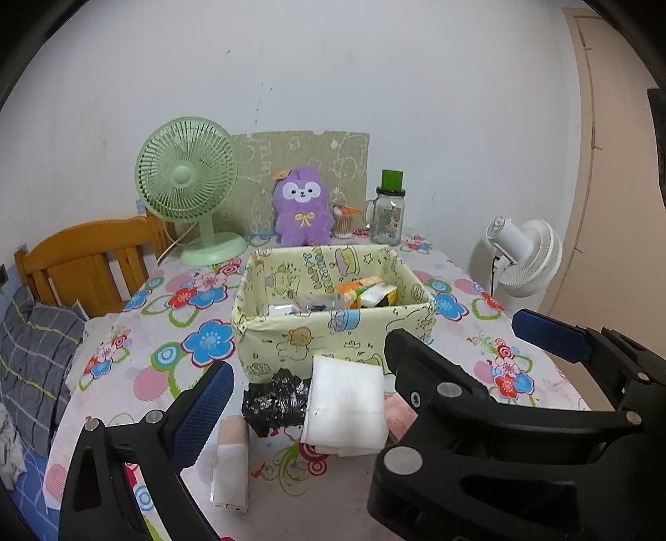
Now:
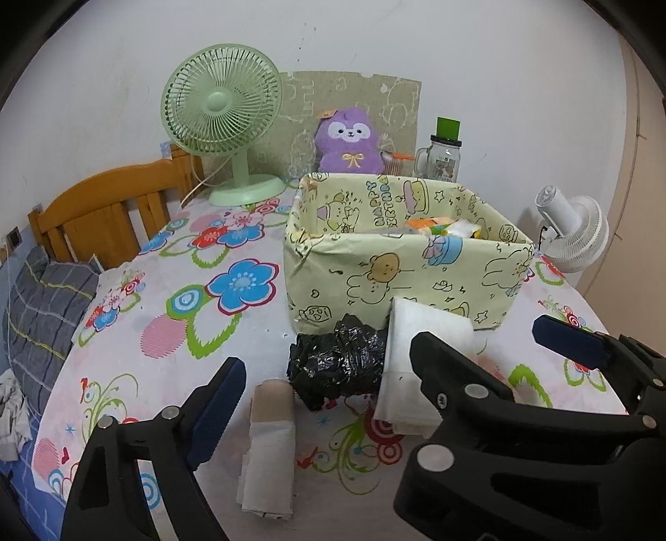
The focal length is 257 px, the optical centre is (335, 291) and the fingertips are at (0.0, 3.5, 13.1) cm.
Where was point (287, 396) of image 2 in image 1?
[242, 427]
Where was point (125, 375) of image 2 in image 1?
[123, 414]
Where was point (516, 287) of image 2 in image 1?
[425, 337]
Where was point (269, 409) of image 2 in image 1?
[230, 436]
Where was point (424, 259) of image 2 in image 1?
[330, 328]
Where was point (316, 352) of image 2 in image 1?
[259, 396]
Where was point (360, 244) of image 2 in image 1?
[280, 322]
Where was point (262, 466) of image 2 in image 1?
[227, 475]
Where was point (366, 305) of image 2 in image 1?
[294, 361]
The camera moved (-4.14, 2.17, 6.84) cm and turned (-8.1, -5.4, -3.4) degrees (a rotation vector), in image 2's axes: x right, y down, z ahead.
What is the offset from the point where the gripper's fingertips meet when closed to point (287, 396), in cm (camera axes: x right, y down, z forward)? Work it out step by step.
In image 1: (242, 427)
Lens distortion: too large to triangulate
Depth ≈ 15.8 cm
Right of the camera ≈ -3.2 cm
Down from the camera ≈ 7.0 cm
From the fingertips = (right, down, depth) - fingertips = (-3.2, 7.0, 15.8) - (0.0, 3.5, 13.1) = (-3.2, 3.5, 2.7) cm
Between the fingers? no
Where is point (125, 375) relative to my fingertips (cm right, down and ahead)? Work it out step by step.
In image 1: (123, 414)
Lens distortion: too large to triangulate
Depth ≈ 16.7 cm
Right of the camera ≈ -19.3 cm
Down from the camera ≈ 7.8 cm
From the fingertips = (right, down, depth) - fingertips = (-19.3, 7.8, 16.7) - (0.0, 3.5, 13.1) = (-19.3, 4.3, 3.6) cm
Between the fingers? no
